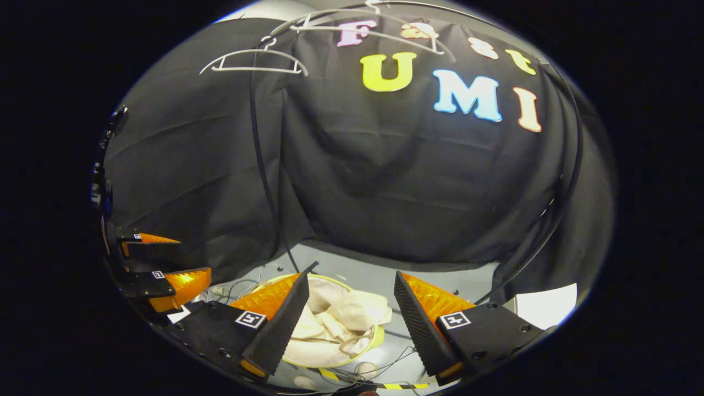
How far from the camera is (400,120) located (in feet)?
2.408

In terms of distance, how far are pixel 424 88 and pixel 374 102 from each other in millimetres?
269

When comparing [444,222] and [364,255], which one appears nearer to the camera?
[444,222]

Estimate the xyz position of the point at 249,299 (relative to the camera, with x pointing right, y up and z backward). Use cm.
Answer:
(-7.3, -7.8, -9.0)

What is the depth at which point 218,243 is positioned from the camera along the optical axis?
81.5 cm

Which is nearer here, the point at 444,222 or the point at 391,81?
the point at 391,81

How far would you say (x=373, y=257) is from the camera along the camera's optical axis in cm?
107.3

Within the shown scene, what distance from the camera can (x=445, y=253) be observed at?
3.008 feet

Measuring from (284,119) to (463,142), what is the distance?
0.965 meters

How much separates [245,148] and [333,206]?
62.6cm

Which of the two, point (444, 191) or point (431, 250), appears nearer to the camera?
point (444, 191)

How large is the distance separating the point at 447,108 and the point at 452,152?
250 mm

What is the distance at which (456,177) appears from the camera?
738 mm

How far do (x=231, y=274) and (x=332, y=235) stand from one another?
77.1 centimetres

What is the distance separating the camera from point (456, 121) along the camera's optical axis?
642mm

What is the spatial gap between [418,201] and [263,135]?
0.946 meters

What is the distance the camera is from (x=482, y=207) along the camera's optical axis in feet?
2.407

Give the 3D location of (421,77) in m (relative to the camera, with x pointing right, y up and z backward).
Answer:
(0.333, 0.696, -0.612)

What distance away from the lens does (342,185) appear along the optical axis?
0.924 metres

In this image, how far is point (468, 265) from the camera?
91.3 cm

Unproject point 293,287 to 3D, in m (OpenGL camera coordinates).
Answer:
(-0.047, -0.075, -0.117)
